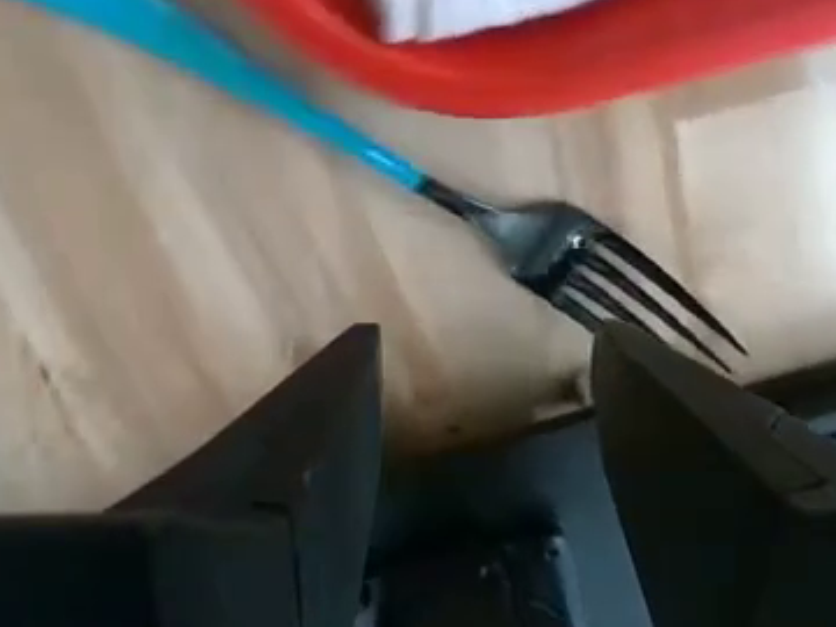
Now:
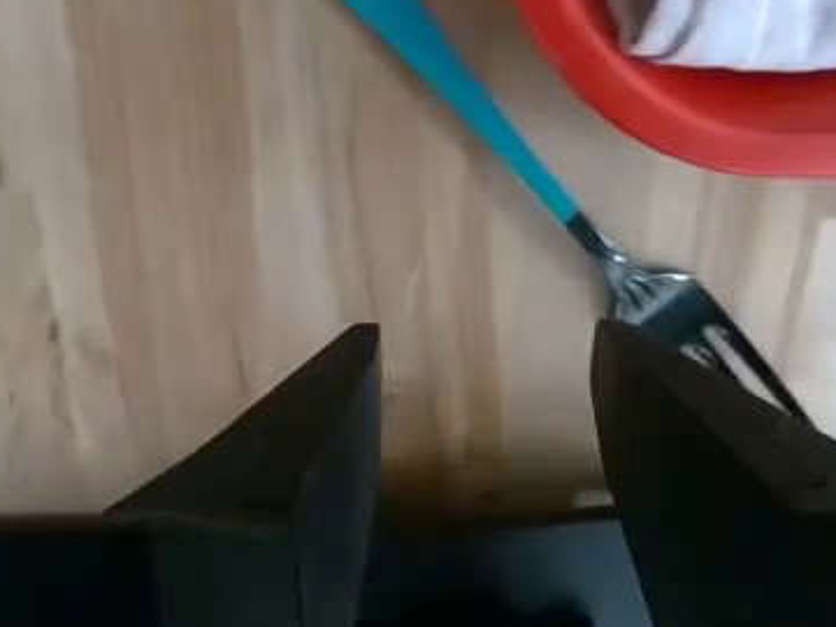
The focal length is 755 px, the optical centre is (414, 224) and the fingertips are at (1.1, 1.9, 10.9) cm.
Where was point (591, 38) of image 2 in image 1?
[349, 41]
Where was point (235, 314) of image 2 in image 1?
[179, 329]
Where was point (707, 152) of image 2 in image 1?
[508, 102]
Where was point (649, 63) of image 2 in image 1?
[415, 45]
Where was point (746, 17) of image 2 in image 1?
out of view
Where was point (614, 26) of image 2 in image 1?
[372, 23]
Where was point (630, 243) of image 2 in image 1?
[495, 191]
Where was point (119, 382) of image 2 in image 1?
[110, 403]
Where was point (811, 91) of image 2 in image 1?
[600, 18]
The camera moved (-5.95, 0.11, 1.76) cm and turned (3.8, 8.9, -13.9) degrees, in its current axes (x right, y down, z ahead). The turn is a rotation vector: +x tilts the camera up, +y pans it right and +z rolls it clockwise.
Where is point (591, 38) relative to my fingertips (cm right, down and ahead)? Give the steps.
Same point in image 1: (349, 41)
Lens distortion: small
Corrected for the turn = (349, 41) rotated by (-3.8, -8.9, 13.9) degrees = (272, 65)
Shift in x = 272 - 591 = -319 px
Pixels from centre = 272 - 414 = -142 px
Depth = (focal length · move right - pixels from centre · move ahead) / shift = (755 · (-5.95) - (-142) · 1.76) / (-319) = (-4492.25 - (-249.92)) / (-319) = -4242.33 / (-319) = 13.3 cm
Right of the camera = (x - centre x) · depth / focal length = (591 - 414) · 13.3 / 755 = 3.1 cm
Down from the camera = (y - centre y) · depth / focal length = (38 - 224) · 13.3 / 755 = -3.3 cm
Offset = (right, down, depth) - fingertips = (3.1, -3.3, 13.3) - (1.1, 1.9, 10.9) = (2.0, -5.2, 2.4) cm
Between the fingers? no
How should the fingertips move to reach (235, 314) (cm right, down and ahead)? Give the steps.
Same point in image 1: (179, 329)
Lens distortion: small
Corrected for the turn = (179, 329) rotated by (-3.8, -8.9, 13.9) degrees = (14, 310)
Shift in x = 14 - 235 = -221 px
Pixels from centre = 14 - 414 = -400 px
Depth = (focal length · move right - pixels from centre · move ahead) / shift = (755 · (-5.95) - (-400) · 1.76) / (-221) = (-4492.25 - (-704)) / (-221) = -3788.25 / (-221) = 17.1 cm
Right of the camera = (x - centre x) · depth / focal length = (235 - 414) · 17.1 / 755 = -4.1 cm
Down from the camera = (y - centre y) · depth / focal length = (314 - 224) · 17.1 / 755 = 2.0 cm
Offset = (right, down, depth) - fingertips = (-4.1, 2.0, 17.1) - (1.1, 1.9, 10.9) = (-5.2, 0.1, 6.2) cm
Between the fingers? no
